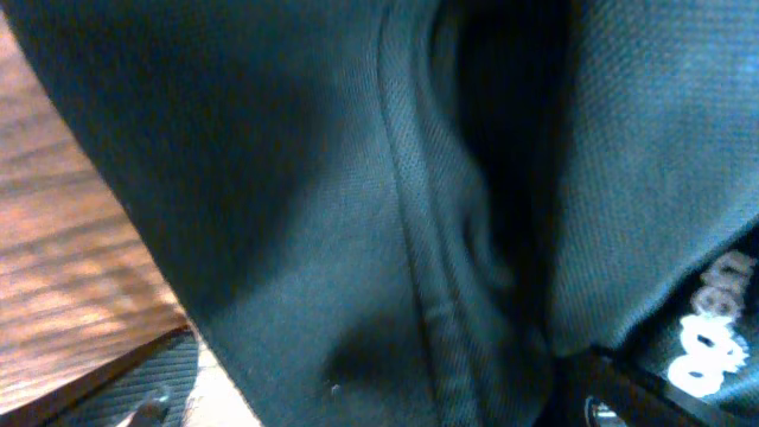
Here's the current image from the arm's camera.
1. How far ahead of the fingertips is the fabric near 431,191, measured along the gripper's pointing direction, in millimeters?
9 millimeters
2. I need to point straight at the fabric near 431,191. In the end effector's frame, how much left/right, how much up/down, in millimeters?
right by 12 millimeters, up by 39 millimeters
